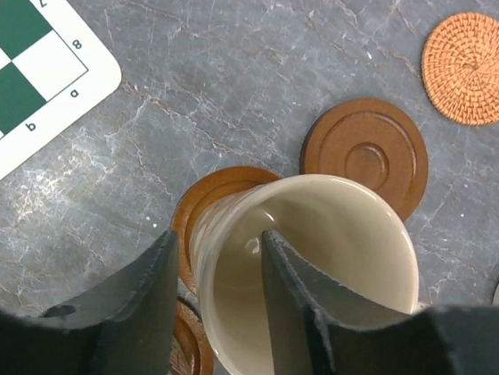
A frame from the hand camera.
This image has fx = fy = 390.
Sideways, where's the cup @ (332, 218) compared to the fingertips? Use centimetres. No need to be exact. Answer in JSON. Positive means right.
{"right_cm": 5}
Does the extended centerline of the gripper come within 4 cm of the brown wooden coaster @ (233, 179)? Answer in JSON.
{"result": false}
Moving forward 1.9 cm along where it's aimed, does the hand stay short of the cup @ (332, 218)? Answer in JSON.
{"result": true}
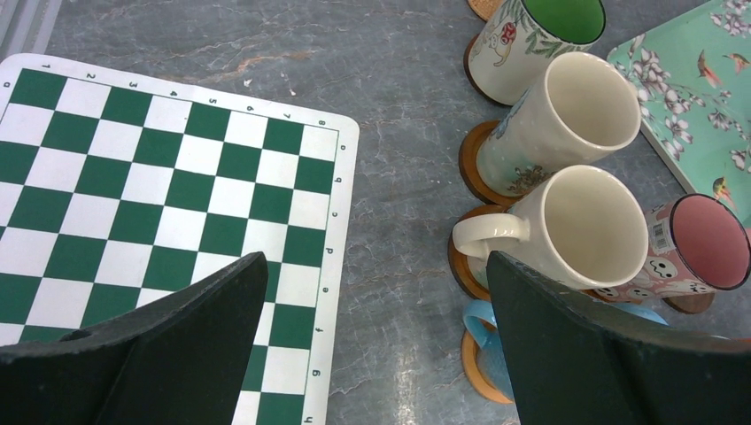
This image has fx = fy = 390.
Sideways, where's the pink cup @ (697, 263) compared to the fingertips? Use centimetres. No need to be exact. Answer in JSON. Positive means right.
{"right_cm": 28}
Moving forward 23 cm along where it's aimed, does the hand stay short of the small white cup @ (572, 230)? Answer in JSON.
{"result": false}
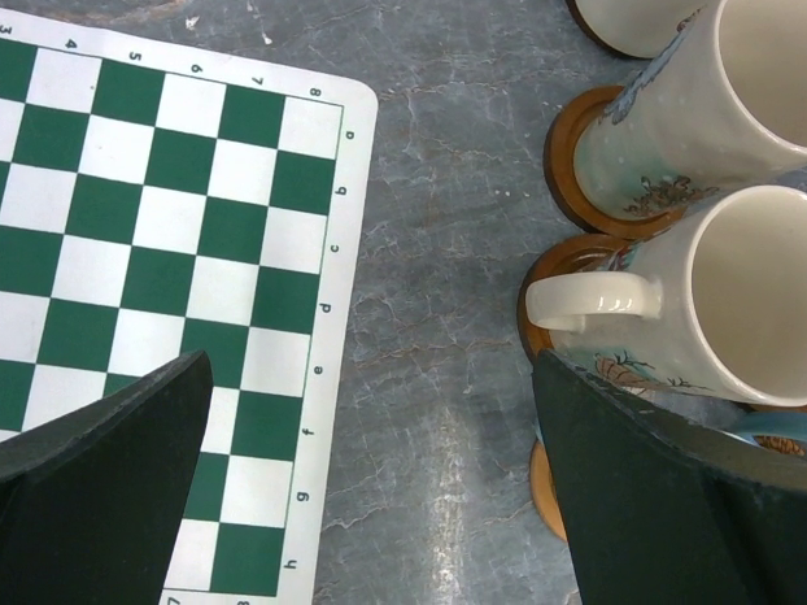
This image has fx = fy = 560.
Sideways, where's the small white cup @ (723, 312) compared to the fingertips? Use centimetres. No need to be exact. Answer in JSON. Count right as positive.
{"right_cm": 18}
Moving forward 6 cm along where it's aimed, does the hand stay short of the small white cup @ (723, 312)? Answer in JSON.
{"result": true}
